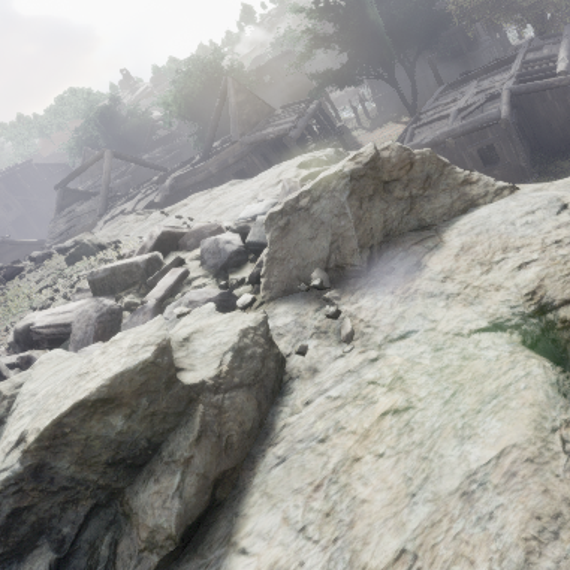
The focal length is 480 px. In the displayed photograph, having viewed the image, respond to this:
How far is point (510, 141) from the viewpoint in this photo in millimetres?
16834

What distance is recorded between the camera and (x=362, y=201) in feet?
10.0

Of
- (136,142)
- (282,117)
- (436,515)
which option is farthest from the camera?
(136,142)

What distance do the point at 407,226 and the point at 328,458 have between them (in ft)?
5.35

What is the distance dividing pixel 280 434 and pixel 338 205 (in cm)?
148

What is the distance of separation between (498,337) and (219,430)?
1.23m

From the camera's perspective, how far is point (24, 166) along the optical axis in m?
62.5

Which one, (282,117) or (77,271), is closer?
(77,271)

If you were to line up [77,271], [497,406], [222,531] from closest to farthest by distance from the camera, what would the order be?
[497,406] < [222,531] < [77,271]

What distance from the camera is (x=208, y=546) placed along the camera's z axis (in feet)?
6.35

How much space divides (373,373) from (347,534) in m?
0.74

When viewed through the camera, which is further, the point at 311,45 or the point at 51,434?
the point at 311,45

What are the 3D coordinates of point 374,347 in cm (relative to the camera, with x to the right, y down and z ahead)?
(45, 30, 239)

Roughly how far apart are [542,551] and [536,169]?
764 inches

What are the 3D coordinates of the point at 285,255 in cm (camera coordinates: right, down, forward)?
(1, -23, 341)

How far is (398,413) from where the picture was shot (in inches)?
75.1

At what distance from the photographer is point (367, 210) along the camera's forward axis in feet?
10.0

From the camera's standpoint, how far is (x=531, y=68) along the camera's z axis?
1974cm

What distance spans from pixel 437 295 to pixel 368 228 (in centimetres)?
81

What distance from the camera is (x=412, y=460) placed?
1.70 m

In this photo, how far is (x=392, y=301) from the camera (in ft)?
8.41

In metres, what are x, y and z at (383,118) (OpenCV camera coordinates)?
(9.12, -15.33, 41.63)

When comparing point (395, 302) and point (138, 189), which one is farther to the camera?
point (138, 189)
